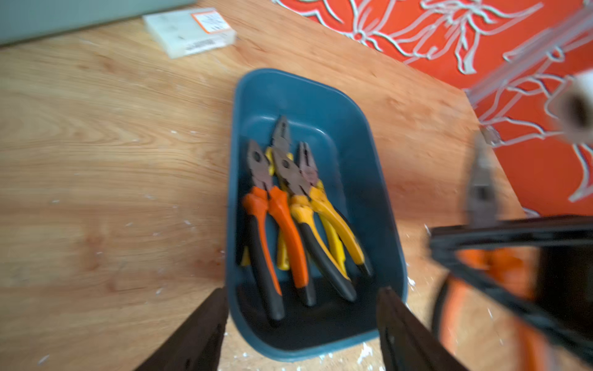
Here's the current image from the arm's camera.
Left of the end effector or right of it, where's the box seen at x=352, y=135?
right

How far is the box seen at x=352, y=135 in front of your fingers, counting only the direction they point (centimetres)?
20.4

